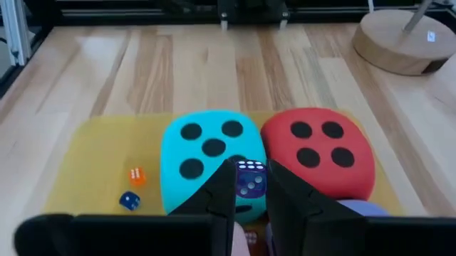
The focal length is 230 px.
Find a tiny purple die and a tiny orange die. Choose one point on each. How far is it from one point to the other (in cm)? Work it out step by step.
Tiny purple die: pixel (251, 185), depth: about 10.0 cm
Tiny orange die: pixel (137, 173), depth: about 23.4 cm
Difference across the image: about 10.4 cm
Depth difference = 23.4 - 10.0 = 13.4 cm
Distance = sqrt(difference across the image^2 + depth difference^2) = sqrt(10.4^2 + 13.4^2) = 17.0 cm
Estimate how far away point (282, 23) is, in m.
0.413
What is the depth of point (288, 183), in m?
0.079
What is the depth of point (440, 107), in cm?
31.2
